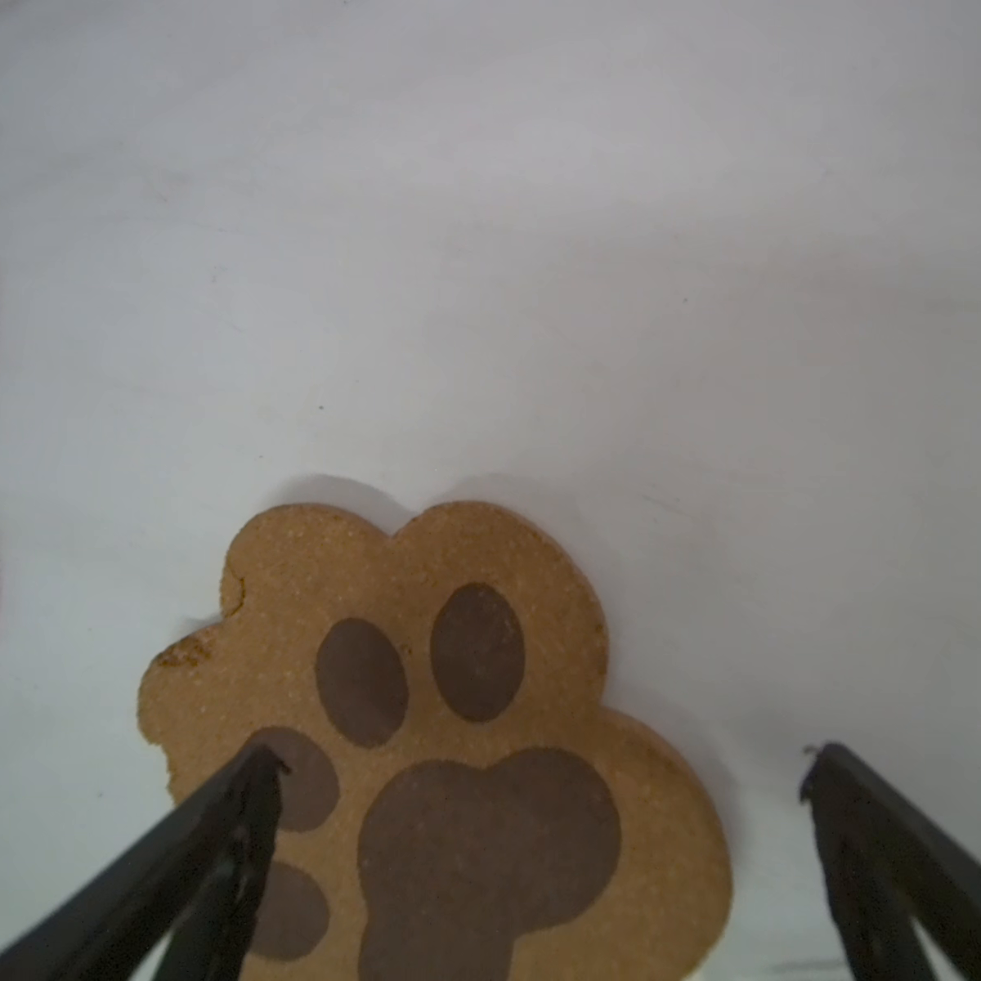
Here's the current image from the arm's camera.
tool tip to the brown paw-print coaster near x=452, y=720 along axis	16 millimetres
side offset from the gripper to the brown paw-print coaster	left 16 millimetres
